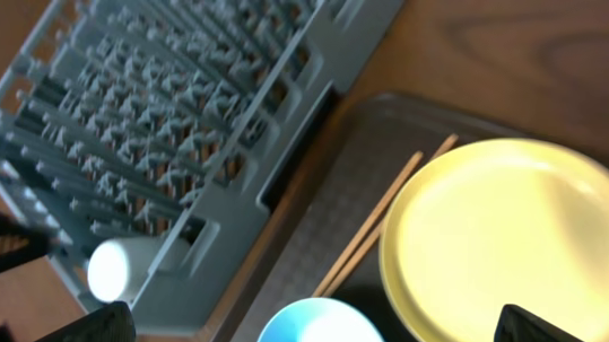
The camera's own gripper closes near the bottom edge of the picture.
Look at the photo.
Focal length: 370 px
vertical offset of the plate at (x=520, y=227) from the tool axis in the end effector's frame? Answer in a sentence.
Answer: It's 7.0 cm down in the gripper's frame.
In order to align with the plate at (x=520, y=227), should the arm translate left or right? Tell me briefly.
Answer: Easy: right.
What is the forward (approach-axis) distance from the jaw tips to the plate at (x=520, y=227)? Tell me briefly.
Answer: Looks like 18.8 cm.
